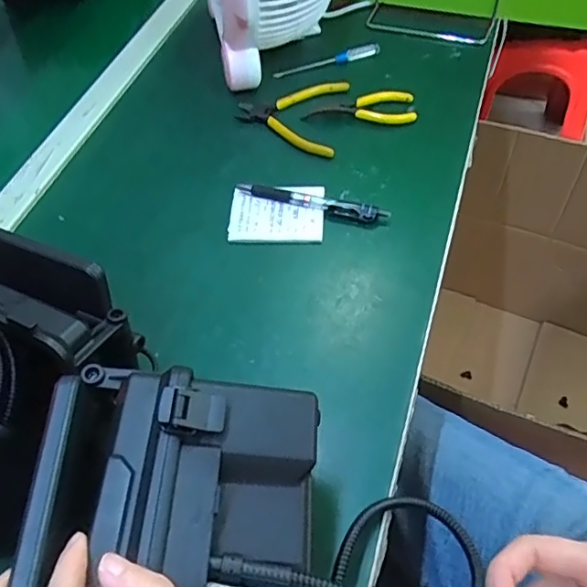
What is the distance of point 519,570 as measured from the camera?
0.286 meters

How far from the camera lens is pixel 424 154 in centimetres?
55.4

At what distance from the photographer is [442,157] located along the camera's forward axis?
547 millimetres

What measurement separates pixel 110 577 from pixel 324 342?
0.252 metres

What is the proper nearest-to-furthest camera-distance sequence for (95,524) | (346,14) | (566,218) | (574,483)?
1. (95,524)
2. (574,483)
3. (346,14)
4. (566,218)

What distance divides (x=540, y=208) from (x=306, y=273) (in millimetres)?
650

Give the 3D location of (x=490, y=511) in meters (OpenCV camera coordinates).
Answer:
(0.174, 0.193, 0.496)

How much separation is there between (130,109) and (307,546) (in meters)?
0.504

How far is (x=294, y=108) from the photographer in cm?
60.1

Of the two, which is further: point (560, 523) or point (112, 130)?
point (112, 130)

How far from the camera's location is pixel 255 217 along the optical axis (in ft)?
1.708

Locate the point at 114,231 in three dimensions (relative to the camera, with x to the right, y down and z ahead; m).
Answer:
(-0.172, -0.060, 0.534)

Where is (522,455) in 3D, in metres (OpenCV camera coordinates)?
(0.221, 0.156, 0.541)

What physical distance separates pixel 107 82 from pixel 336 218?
0.343 m

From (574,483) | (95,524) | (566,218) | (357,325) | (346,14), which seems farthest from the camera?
(566,218)

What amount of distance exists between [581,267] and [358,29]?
25.04 inches

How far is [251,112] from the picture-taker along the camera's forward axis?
60.4 cm

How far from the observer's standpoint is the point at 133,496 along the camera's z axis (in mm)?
275

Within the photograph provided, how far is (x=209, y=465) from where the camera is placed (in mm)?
289

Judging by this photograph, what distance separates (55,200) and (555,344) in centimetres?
102.4

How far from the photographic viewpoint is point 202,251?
1.663ft

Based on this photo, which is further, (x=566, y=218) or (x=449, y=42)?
(x=566, y=218)

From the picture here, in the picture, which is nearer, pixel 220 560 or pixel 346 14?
pixel 220 560
